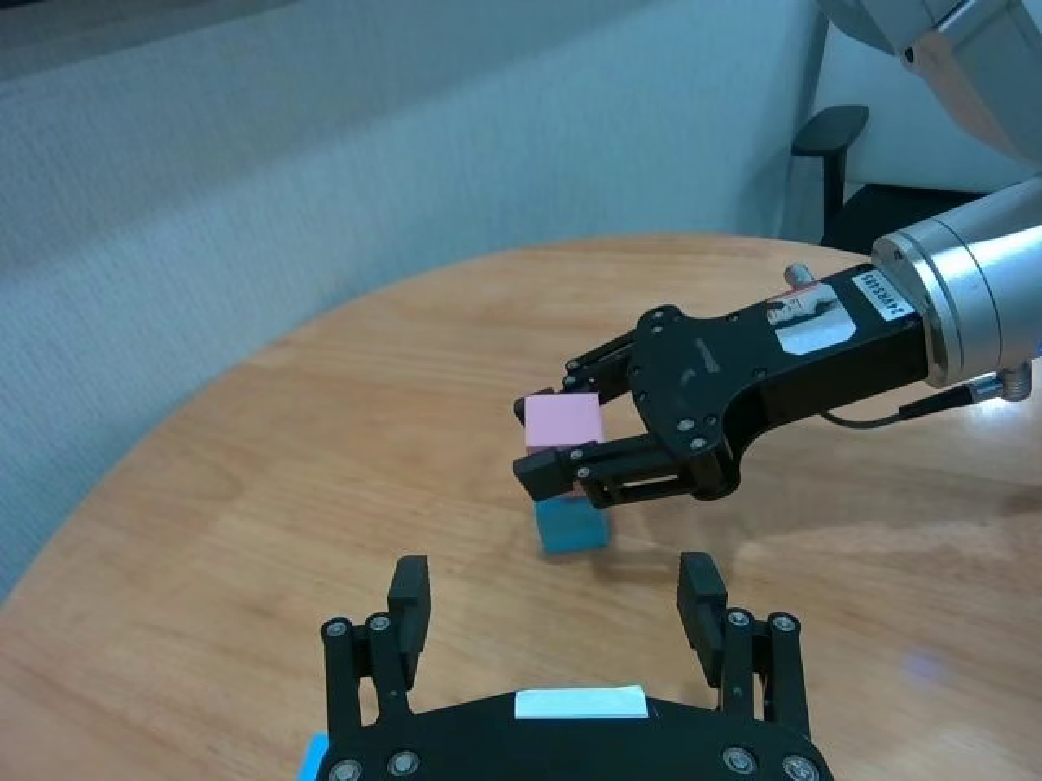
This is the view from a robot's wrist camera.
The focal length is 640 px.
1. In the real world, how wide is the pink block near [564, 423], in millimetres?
31 mm
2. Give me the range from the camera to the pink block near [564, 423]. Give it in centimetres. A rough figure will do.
25 cm
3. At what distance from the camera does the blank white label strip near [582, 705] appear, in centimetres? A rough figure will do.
11 cm
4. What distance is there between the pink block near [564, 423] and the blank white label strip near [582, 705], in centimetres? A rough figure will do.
15 cm
